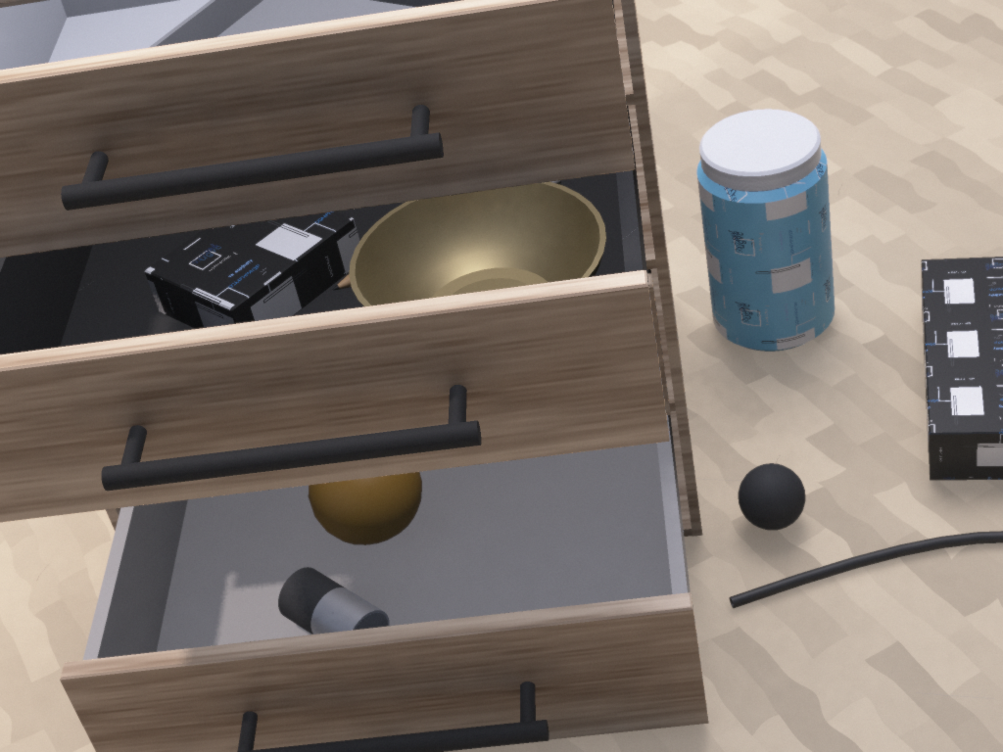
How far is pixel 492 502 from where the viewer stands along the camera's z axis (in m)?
1.069

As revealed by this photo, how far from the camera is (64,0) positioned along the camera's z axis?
99.5 cm

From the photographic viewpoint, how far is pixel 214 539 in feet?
3.563

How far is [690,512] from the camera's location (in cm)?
101.8

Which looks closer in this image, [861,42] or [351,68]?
[351,68]

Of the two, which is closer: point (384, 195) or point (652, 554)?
point (384, 195)

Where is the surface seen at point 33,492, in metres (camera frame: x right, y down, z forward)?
(-0.222, 0.055, 0.809)

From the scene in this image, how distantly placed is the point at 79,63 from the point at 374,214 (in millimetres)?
250

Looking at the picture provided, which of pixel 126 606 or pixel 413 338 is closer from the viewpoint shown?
pixel 413 338

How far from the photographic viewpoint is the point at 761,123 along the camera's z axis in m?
1.099

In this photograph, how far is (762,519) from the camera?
1.004m

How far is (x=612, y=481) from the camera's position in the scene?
106.6 centimetres

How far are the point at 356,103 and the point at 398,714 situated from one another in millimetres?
336

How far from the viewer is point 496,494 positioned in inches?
42.28

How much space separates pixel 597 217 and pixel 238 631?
1.147 feet

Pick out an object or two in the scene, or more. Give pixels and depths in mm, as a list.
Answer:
- jar (767, 229): 1079 mm
- ball (772, 496): 998 mm

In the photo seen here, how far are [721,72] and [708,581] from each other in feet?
1.902

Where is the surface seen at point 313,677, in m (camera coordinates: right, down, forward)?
(-0.098, 0.157, 0.889)
